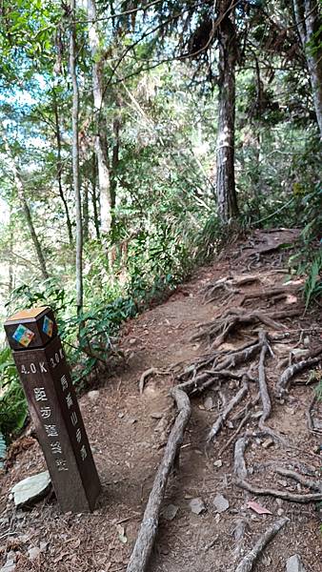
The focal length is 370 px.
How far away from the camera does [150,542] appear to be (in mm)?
1981

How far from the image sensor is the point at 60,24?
14.0ft

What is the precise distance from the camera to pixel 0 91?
10.3 m

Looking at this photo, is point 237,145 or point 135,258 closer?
point 135,258

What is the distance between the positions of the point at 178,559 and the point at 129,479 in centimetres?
72

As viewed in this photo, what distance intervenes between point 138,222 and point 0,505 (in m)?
7.03

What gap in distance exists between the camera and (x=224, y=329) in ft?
13.8

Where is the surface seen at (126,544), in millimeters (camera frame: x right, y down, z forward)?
(-201, 1495, 2127)

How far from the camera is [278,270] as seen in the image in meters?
5.42

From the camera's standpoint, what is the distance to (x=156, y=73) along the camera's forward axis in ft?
29.5

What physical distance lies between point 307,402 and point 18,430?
276 centimetres

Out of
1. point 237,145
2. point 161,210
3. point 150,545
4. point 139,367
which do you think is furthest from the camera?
point 237,145

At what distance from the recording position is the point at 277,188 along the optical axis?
9.84m

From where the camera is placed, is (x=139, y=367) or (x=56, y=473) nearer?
(x=56, y=473)

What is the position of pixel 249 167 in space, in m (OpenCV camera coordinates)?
(2.42, -3.25, 10.09)

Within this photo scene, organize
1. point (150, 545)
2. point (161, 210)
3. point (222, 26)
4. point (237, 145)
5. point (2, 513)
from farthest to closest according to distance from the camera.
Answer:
point (237, 145) > point (161, 210) > point (222, 26) > point (2, 513) > point (150, 545)

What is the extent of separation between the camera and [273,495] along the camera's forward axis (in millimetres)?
2240

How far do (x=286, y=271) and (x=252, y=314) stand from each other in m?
1.31

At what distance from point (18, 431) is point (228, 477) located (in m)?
2.25

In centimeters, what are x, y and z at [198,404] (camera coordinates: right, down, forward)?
(34, 107, 331)

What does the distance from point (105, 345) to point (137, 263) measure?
298 cm

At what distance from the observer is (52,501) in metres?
2.49

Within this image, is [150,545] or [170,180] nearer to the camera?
[150,545]
